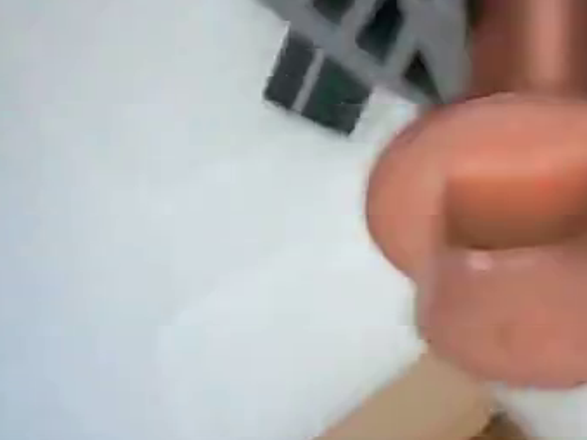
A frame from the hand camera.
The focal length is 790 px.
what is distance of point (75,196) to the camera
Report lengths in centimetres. Its depth is about 32.9 centimetres.
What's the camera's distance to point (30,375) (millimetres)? Depth: 317 millimetres.
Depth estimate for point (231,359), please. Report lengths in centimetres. Approximately 30.4 centimetres.
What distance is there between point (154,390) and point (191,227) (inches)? Best guess: 2.6 inches.
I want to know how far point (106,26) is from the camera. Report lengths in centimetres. Roughly 34.2 centimetres.
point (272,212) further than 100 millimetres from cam Yes
